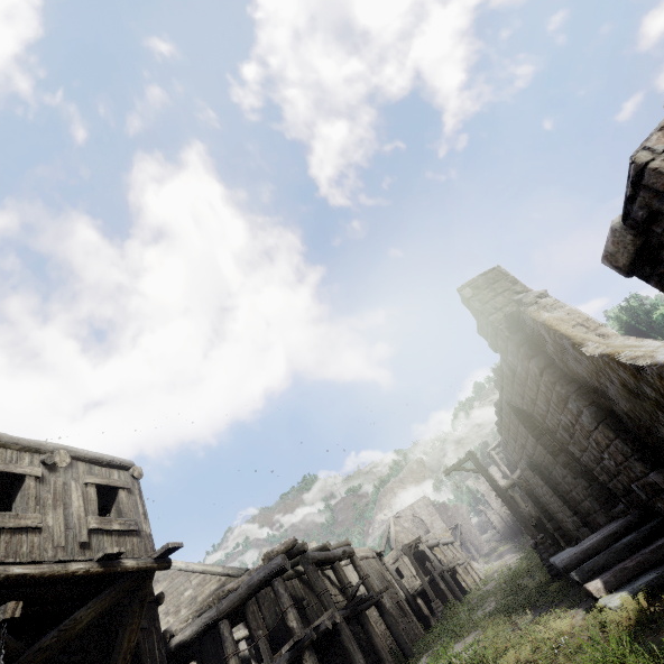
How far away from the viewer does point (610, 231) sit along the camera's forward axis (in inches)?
156

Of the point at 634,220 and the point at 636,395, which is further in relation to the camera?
the point at 636,395

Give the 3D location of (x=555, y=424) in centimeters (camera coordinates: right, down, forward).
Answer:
(641, 266, 1023)

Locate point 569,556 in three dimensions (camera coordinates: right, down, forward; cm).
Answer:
(576, 547, 862)

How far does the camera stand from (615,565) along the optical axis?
7674mm

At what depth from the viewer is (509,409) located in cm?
1307

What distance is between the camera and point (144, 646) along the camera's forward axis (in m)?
9.82

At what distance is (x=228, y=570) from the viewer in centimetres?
1498

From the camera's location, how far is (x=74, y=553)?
7.57m

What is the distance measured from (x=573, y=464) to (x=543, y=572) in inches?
177

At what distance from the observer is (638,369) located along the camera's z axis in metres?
5.65

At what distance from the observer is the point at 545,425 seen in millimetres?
10985

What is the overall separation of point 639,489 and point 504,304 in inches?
186

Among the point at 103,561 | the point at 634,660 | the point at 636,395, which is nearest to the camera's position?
the point at 634,660

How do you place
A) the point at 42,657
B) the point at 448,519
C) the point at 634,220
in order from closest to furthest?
the point at 634,220 < the point at 42,657 < the point at 448,519

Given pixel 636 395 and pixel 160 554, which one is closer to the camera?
pixel 636 395

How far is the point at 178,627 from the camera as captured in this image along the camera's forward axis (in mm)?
12575

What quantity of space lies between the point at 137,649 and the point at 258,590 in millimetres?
3656

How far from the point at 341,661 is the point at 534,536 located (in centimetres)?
959

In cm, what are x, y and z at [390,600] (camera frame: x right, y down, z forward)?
(373, 1699, 2235)

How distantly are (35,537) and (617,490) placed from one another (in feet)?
44.7

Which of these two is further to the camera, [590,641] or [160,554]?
[160,554]

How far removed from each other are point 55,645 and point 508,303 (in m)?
12.2
